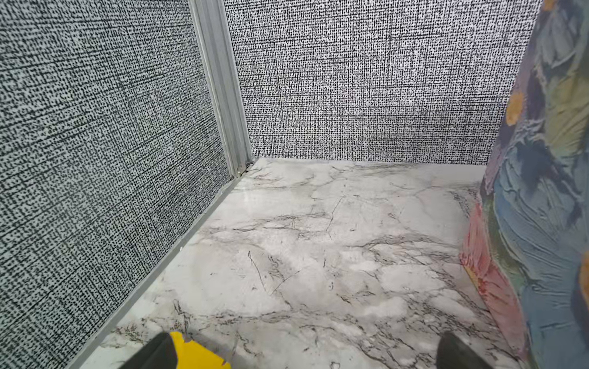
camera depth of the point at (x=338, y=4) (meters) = 0.42
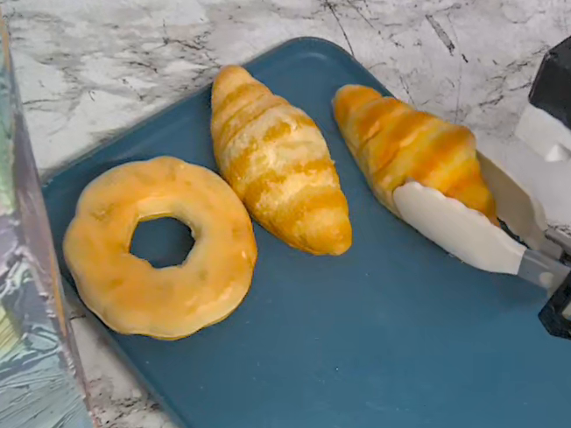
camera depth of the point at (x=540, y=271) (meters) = 0.33
